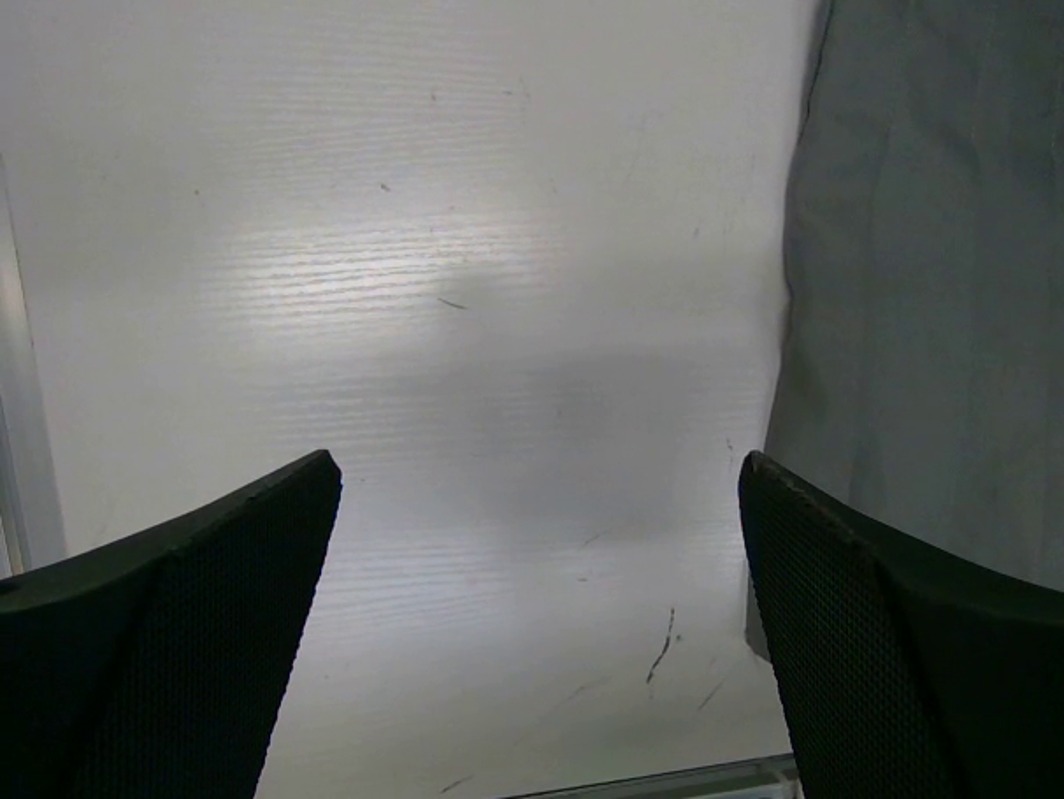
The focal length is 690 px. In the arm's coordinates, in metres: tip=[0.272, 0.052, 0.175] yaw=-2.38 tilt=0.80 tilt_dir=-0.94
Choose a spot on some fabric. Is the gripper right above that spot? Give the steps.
Fabric: at (950, 394)
Going straight down, the gripper lands at: (501, 388)
Offset right in the image: about 0.213 m
Offset up in the image: about -0.001 m
Image right, in the arm's axes = (cos(yaw), sin(yaw)) = (cos(-2.38), sin(-2.38)) = (-0.724, -0.690)
Image up, in the arm's axes = (-sin(yaw), cos(yaw)) = (0.690, -0.724)
Move = offset right * image right + offset up * image up = 0.213 * (-0.724, -0.690) + (-0.001) * (0.690, -0.724) = (-0.155, -0.146) m
Target = tip + move = (0.272, 0.052) + (-0.155, -0.146) = (0.117, -0.094) m
Distance to move = sqrt((-0.155)^2 + (-0.146)^2) = 0.213 m
Lined up (within 0.02 m)? 0.213 >= 0.02, so no
